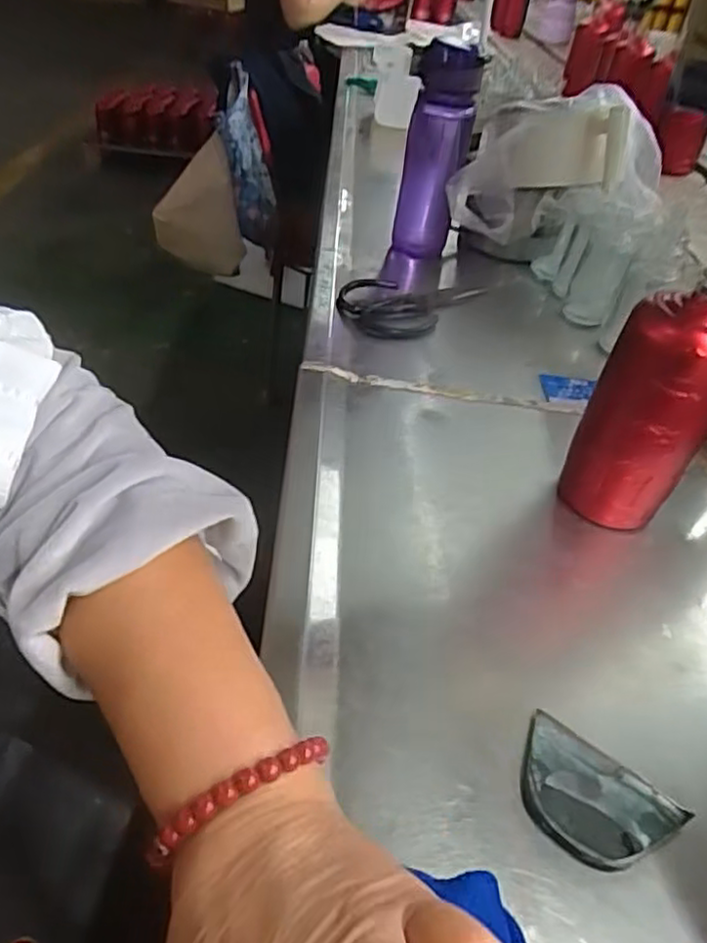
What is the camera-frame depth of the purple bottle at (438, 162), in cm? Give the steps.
Opposite edges: (455, 43), (415, 259)
True span across the view ~ 26.0 cm
Apparent span = sqrt((455 - 415)**2 + (259 - 43)**2) = 220 px
Focal length ~ 680 px
Depth = focal length * true span / apparent span = 680 * 26.0 / 220 = 80.4 cm
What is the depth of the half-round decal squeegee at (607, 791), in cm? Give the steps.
Opposite edges: (530, 718), (686, 824)
True span across the view ~ 9.5 cm
Apparent span = sqrt((686 - 530)**2 + (824 - 718)**2) = 189 px
Depth = focal length * true span / apparent span = 680 * 9.5 / 189 = 34.2 cm
